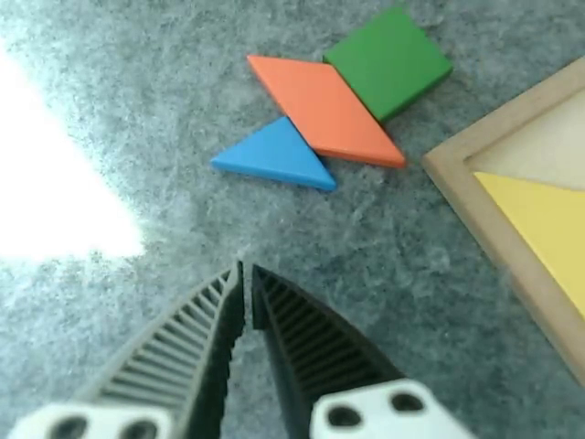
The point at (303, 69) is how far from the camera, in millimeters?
146 mm

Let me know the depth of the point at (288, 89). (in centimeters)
14.5 cm

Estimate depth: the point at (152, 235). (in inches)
5.6 in

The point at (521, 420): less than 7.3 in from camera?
yes

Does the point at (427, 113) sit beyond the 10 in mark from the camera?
no

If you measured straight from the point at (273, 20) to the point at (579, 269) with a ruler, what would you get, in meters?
0.137 m

